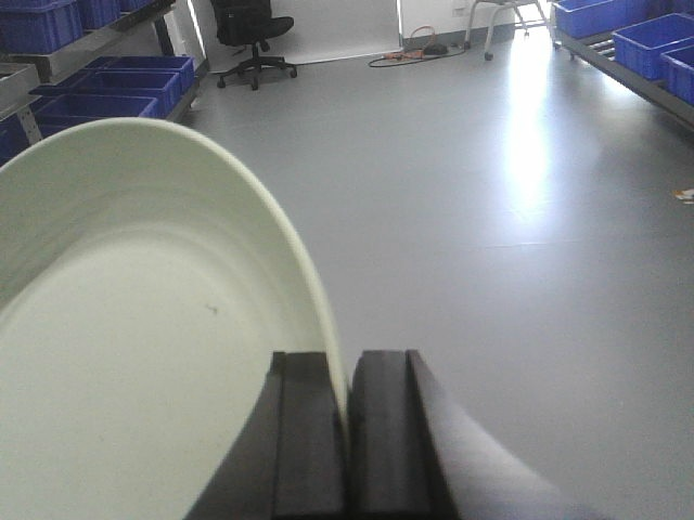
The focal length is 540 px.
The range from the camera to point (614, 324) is 146 centimetres.
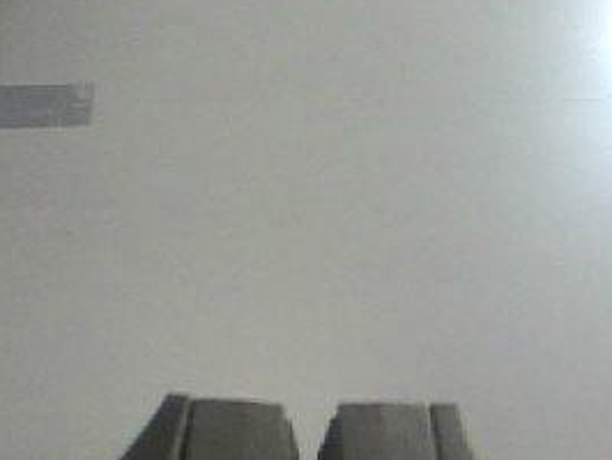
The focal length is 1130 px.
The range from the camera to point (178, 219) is 166 centimetres.
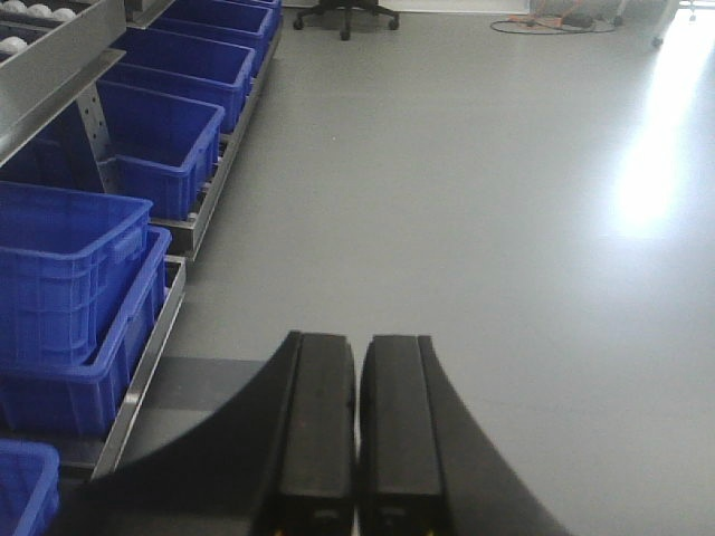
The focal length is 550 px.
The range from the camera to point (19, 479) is 79 centimetres.
